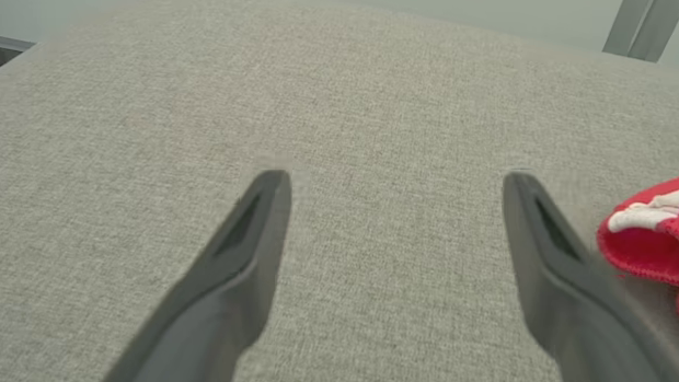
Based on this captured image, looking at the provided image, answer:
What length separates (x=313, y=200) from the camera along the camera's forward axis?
23.7cm

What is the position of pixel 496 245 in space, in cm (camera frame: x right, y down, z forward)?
(6.6, 2.3, 22.0)

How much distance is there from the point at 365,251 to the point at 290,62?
0.521ft

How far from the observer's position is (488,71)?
1.111ft

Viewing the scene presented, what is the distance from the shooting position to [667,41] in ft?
2.151

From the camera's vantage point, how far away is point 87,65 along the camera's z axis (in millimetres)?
326

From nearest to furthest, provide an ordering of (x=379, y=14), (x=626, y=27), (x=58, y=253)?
(x=58, y=253), (x=379, y=14), (x=626, y=27)

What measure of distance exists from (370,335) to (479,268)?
53mm

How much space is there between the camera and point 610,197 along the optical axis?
247mm

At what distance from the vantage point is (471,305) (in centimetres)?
20.0

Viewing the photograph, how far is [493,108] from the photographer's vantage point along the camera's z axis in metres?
0.301

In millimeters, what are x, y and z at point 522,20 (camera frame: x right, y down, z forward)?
(246, -229, 684)

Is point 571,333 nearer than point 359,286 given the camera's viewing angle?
Yes

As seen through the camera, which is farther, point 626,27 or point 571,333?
point 626,27

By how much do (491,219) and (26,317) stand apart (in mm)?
182

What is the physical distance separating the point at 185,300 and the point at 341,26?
0.335 metres

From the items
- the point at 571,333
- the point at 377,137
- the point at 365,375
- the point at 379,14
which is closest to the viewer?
the point at 571,333

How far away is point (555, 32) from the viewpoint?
0.682 meters

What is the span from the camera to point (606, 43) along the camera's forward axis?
0.677 m

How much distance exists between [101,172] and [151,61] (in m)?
0.103

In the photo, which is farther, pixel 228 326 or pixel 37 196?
pixel 37 196

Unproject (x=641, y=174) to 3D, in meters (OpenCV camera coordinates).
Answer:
(0.155, -0.008, 0.261)

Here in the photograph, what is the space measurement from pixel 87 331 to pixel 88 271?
1.02 inches
